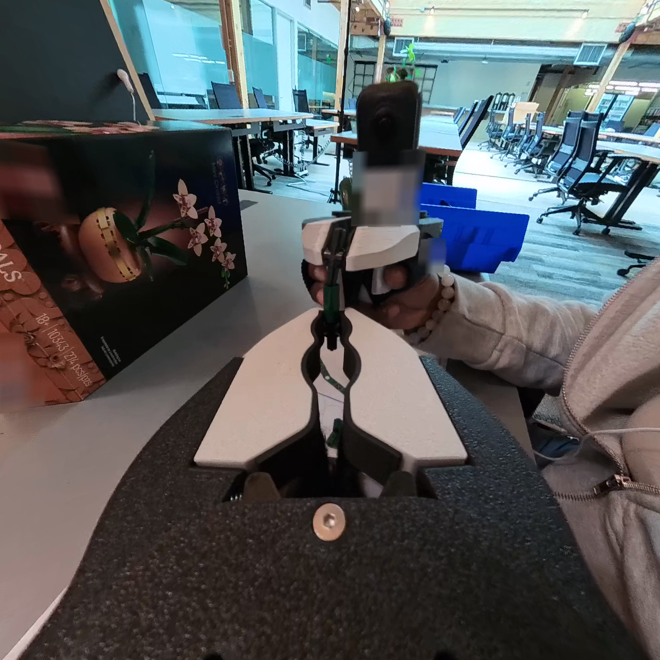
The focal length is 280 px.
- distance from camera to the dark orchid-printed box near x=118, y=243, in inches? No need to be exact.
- The camera is 9 inches from the dark orchid-printed box near x=118, y=243.
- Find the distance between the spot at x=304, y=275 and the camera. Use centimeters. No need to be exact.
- Its depth is about 18 centimeters.
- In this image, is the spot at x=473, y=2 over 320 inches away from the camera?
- no
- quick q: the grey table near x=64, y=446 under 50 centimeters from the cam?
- yes
